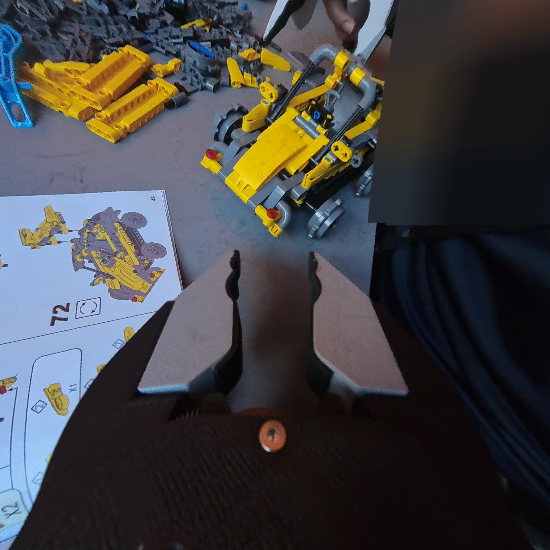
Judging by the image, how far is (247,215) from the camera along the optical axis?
0.636 ft

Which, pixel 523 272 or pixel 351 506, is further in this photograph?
pixel 523 272

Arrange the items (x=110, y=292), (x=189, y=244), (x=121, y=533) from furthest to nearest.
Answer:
(x=189, y=244)
(x=110, y=292)
(x=121, y=533)

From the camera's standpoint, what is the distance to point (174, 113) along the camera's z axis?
0.218 m

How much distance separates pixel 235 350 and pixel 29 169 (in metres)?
0.205

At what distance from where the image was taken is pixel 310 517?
4.0cm

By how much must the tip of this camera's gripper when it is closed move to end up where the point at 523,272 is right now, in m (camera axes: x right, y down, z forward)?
(0.188, 0.013, 0.022)

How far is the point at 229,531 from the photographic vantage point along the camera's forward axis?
3.8 cm

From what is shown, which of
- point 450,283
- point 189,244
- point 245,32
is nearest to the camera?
point 189,244

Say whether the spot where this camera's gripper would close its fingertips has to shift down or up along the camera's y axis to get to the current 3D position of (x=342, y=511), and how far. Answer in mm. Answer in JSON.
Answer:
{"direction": "down", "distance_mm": 56}

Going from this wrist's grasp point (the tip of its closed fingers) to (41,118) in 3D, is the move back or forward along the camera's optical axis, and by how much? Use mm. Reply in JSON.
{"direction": "forward", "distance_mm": 26}

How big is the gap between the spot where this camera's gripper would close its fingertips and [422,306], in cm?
17.0

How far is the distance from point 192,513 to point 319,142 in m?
0.199

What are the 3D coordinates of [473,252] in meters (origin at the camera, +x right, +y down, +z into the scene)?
(0.176, -0.020, 0.205)

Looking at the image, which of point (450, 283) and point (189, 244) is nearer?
point (189, 244)

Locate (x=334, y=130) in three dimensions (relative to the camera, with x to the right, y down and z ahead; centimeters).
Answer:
(4.9, -11.9, 19.0)

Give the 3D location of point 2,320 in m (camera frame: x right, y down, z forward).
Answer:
(-0.140, 0.023, 0.118)

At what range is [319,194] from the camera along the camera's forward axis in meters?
0.196

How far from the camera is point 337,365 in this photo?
0.224ft

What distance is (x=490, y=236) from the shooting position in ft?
0.642

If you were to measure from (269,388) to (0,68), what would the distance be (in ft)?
0.975

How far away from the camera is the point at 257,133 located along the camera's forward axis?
0.180 meters

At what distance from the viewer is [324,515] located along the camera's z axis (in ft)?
0.131

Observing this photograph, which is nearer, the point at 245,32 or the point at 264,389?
the point at 264,389

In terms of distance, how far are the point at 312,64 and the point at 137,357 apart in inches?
8.24

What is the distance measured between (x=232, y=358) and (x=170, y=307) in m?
0.036

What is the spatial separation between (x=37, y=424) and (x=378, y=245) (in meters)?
0.276
